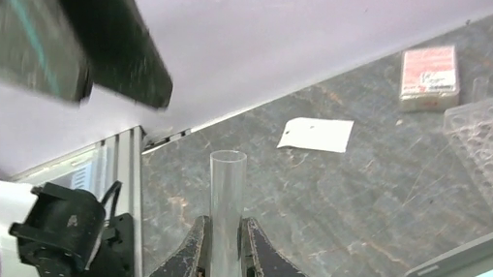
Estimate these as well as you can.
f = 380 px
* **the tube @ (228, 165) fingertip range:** 3.1 cm
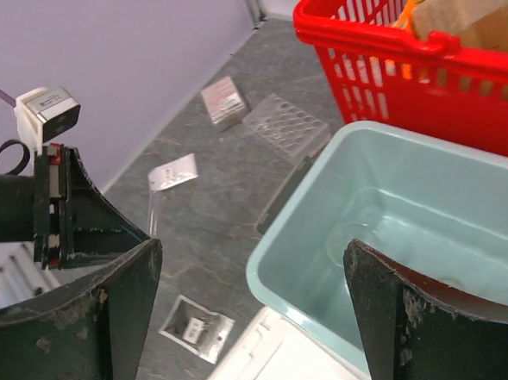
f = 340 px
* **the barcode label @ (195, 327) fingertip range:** 35.2 cm
